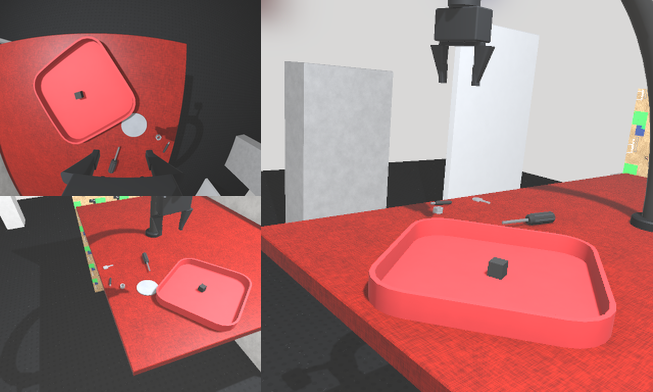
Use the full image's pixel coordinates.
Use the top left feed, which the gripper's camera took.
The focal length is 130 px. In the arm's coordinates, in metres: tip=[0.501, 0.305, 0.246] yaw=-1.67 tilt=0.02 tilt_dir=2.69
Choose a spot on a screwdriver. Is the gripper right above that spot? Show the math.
Screwdriver: at (113, 163)
Where the gripper would land: (123, 108)
Error right in the image ≈ -0.036 m
Error up in the image ≈ -0.215 m
Image right, in the arm's axes = (cos(yaw), sin(yaw)) = (cos(-1.67), sin(-1.67)) = (-0.099, -0.995)
Image up, in the arm's axes = (-sin(yaw), cos(yaw)) = (0.995, -0.099)
Move = error right × image right + error up × image up = -0.036 × (-0.099, -0.995) + (-0.215) × (0.995, -0.099) = (-0.210, 0.057) m
Goal = tip + move = (0.501, 0.305) + (-0.210, 0.057) = (0.291, 0.362) m
Distance to move = √((-0.210)² + 0.057²) = 0.218 m
Lined up (within 0.02 m)? 0.218 ≥ 0.02, so no
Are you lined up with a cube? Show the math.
Cube: at (78, 95)
Where the gripper would land: (123, 108)
Error right in the image ≈ -0.145 m
Error up in the image ≈ 0.046 m
Image right, in the arm's axes = (cos(yaw), sin(yaw)) = (cos(-1.67), sin(-1.67)) = (-0.099, -0.995)
Image up, in the arm's axes = (-sin(yaw), cos(yaw)) = (0.995, -0.099)
Move = error right × image right + error up × image up = -0.145 × (-0.099, -0.995) + 0.046 × (0.995, -0.099) = (0.060, 0.140) m
Goal = tip + move = (0.501, 0.305) + (0.060, 0.140) = (0.561, 0.445) m
Distance to move = √(0.060² + 0.140²) = 0.152 m
Lined up (within 0.02 m)? 0.152 ≥ 0.02, so no
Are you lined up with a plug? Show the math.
Plug: at (166, 147)
Where the gripper would land: (123, 108)
Error right in the image ≈ 0.164 m
Error up in the image ≈ -0.156 m
Image right, in the arm's axes = (cos(yaw), sin(yaw)) = (cos(-1.67), sin(-1.67)) = (-0.099, -0.995)
Image up, in the arm's axes = (-sin(yaw), cos(yaw)) = (0.995, -0.099)
Move = error right × image right + error up × image up = 0.164 × (-0.099, -0.995) + (-0.156) × (0.995, -0.099) = (-0.171, -0.148) m
Goal = tip + move = (0.501, 0.305) + (-0.171, -0.148) = (0.330, 0.157) m
Distance to move = √((-0.171)² + (-0.148)²) = 0.226 m
Lined up (within 0.02 m)? 0.226 ≥ 0.02, so no
